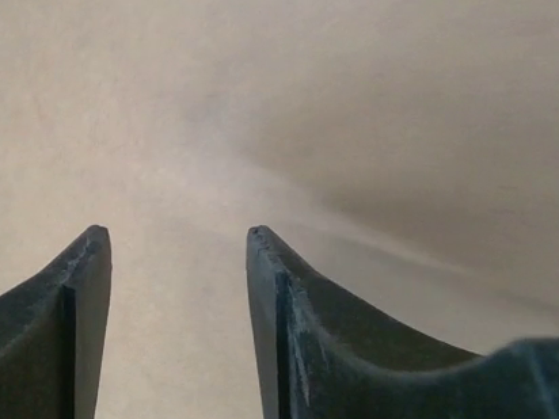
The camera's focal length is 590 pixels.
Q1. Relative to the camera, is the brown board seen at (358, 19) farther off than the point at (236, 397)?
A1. no

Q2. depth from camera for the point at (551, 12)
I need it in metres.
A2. about 0.129 metres

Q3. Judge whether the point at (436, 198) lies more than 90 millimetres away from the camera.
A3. yes

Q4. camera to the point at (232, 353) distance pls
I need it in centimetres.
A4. about 20.2 centimetres

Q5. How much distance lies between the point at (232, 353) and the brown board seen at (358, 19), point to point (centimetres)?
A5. about 11.6 centimetres

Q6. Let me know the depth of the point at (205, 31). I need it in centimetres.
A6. about 16.2 centimetres

